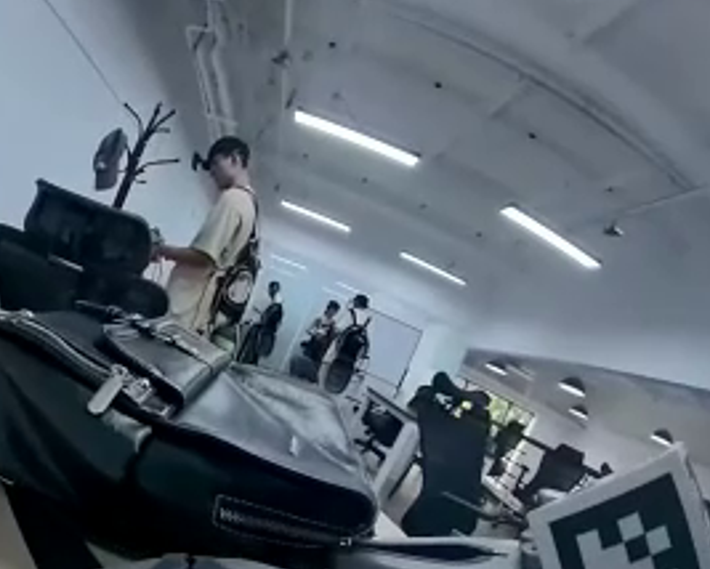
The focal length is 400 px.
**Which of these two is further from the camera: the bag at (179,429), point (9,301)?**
point (9,301)

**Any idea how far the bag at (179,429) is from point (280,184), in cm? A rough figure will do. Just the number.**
552

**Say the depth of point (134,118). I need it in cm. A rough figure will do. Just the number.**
283

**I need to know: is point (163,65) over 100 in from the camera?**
Yes.

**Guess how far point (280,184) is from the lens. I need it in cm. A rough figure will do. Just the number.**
546

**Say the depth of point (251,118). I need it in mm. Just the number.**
4445

